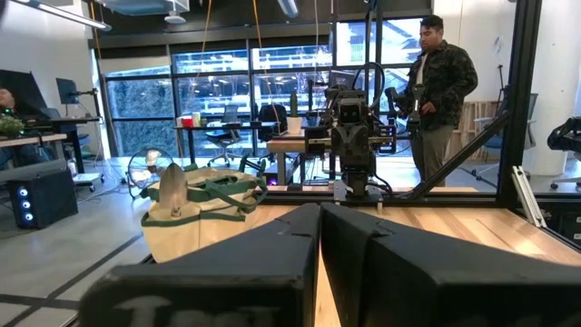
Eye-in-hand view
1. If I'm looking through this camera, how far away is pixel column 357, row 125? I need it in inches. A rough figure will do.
26
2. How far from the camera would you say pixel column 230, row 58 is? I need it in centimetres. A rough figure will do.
462
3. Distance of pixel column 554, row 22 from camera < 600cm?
yes
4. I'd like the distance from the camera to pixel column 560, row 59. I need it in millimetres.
3469
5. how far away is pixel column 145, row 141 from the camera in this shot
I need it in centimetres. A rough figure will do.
495
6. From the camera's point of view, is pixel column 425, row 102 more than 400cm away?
no
